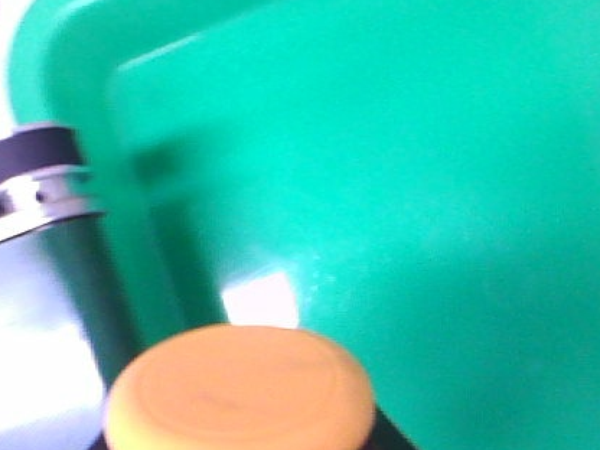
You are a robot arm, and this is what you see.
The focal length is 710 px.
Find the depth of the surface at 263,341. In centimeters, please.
10.2 centimeters.
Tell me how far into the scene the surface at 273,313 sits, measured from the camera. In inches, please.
9.3 inches.
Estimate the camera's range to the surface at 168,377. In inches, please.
3.7 inches.
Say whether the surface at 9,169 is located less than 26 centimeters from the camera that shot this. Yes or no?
Yes.
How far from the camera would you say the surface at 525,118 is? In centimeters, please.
23.3 centimeters.
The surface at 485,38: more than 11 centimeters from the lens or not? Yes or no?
Yes.
